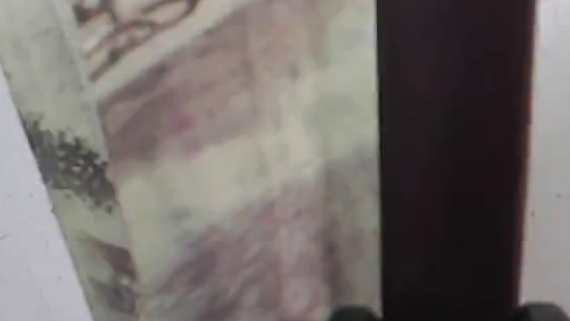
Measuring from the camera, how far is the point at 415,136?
9.6cm

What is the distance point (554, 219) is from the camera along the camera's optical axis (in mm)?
220

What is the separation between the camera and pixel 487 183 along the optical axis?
0.316ft

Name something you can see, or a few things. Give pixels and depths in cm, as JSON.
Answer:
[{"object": "dark maroon outer rib", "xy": [452, 84], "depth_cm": 9.2}]

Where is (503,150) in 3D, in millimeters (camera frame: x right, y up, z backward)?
(22, 1, -95)

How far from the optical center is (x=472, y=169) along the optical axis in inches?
3.76

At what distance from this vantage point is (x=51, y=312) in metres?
0.321

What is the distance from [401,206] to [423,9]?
22 millimetres

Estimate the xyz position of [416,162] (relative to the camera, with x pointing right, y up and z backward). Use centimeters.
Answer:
(1.4, 0.0, -9.7)

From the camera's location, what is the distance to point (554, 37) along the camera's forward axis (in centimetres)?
22.6

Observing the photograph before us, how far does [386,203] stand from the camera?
10.1cm

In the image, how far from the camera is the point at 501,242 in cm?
10.0
